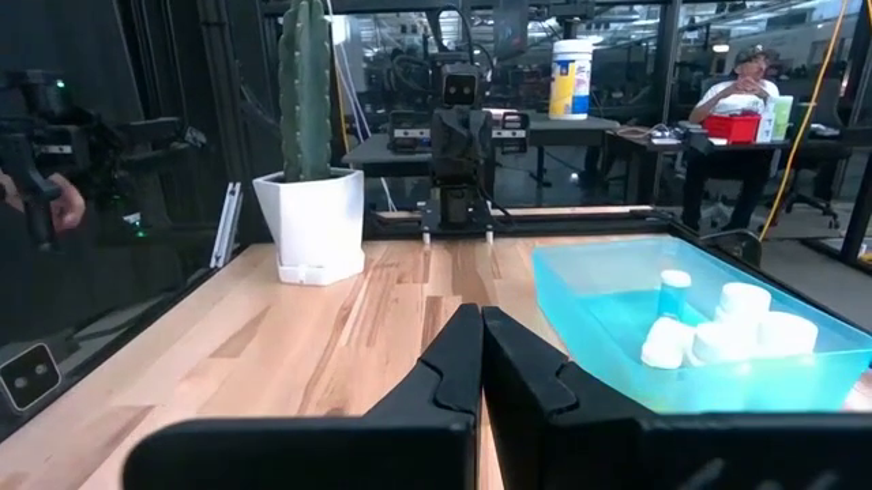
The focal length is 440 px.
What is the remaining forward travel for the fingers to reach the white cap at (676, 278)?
The white cap at (676, 278): 31.9 centimeters.
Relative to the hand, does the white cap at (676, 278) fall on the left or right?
Right!
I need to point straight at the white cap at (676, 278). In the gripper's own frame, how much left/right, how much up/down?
Move 22.9 centimeters to the right and 13.5 centimeters down.
